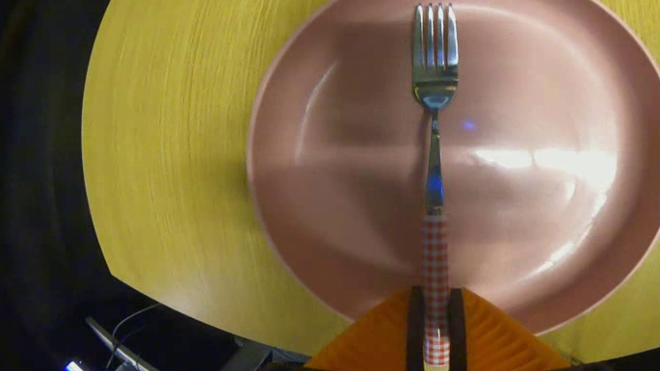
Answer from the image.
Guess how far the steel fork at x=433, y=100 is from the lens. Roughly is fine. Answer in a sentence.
It's 13 cm away.
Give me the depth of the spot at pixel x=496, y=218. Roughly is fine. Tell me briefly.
About 14 cm from the camera.
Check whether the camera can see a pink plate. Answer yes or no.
yes
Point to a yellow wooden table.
x=185, y=100
